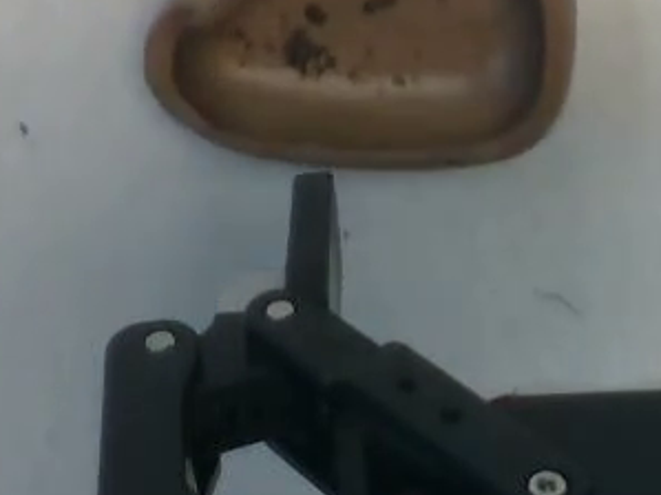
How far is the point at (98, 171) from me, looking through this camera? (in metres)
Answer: The camera is 0.339m from the point at (98, 171).
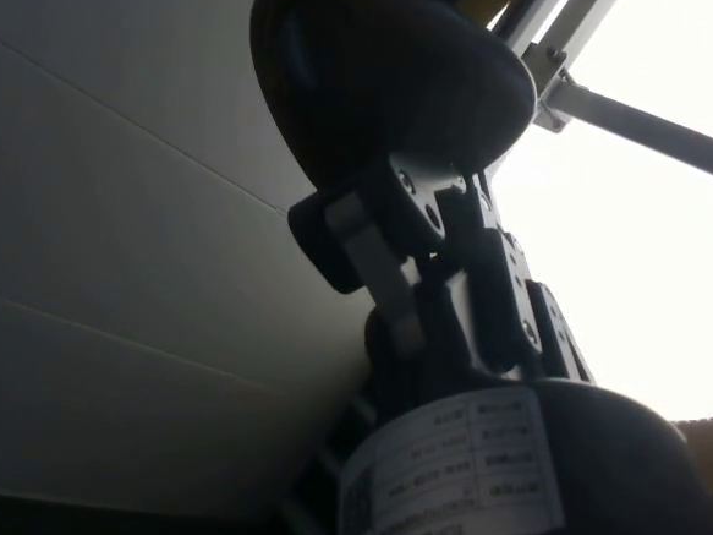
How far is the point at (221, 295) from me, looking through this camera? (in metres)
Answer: The camera is 1.651m from the point at (221, 295).
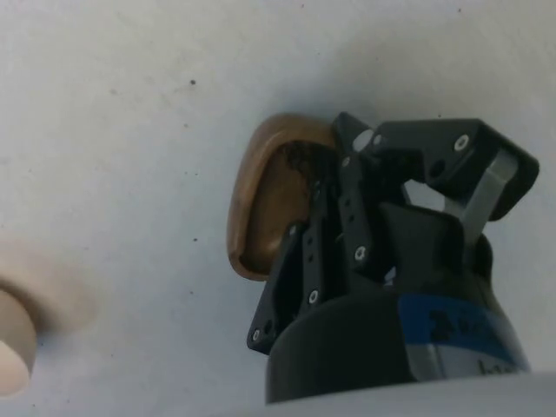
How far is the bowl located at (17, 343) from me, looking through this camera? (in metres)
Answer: The camera is 0.399m from the bowl located at (17, 343).
